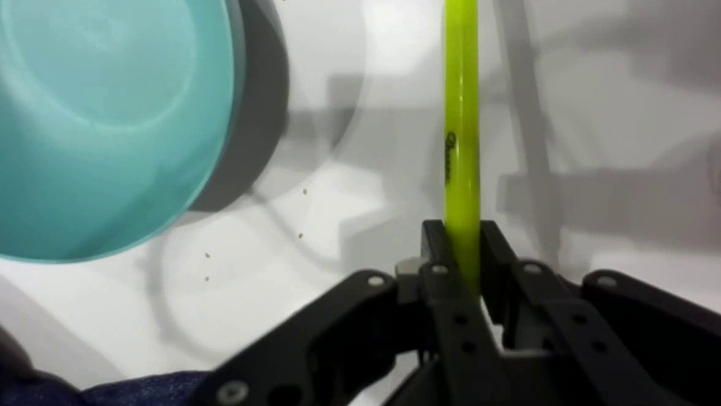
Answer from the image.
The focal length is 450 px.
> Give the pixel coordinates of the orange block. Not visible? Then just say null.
null
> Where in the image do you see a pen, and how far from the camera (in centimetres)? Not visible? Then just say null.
<462, 102>, 15.3 centimeters
